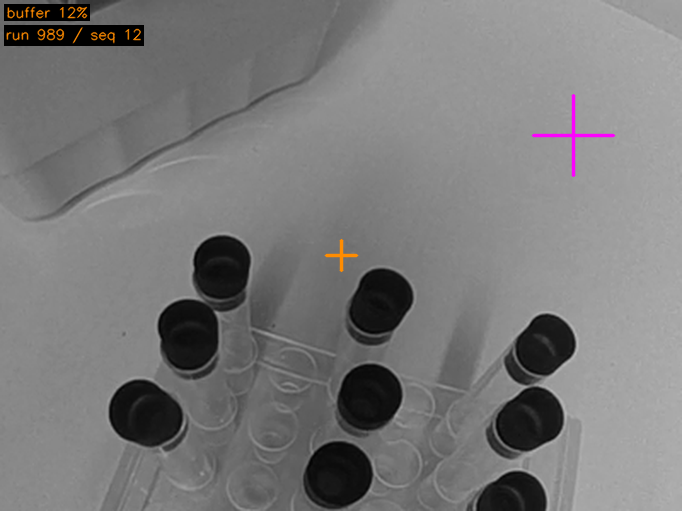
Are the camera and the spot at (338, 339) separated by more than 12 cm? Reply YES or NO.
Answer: YES.
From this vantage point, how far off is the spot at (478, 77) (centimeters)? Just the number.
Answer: 31.5
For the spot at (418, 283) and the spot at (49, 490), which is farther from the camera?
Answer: spot at (418, 283)
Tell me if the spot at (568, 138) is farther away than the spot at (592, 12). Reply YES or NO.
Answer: NO.
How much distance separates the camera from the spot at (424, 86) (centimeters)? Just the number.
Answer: 30.3
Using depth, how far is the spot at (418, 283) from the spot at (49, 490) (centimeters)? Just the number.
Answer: 16.0
